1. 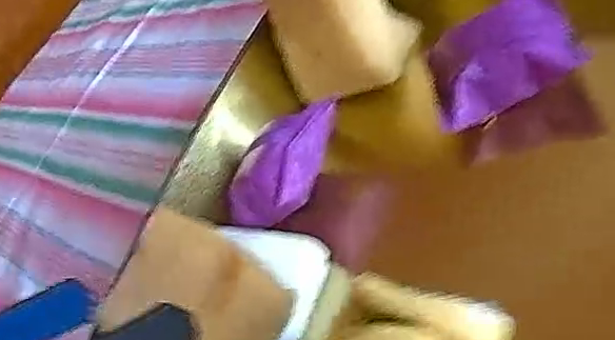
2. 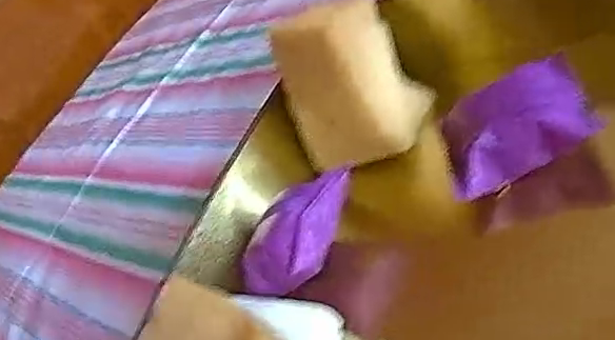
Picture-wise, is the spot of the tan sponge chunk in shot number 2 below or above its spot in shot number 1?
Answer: Below.
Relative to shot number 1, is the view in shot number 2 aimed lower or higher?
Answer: Higher.
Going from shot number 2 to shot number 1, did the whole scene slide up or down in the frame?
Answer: Up.
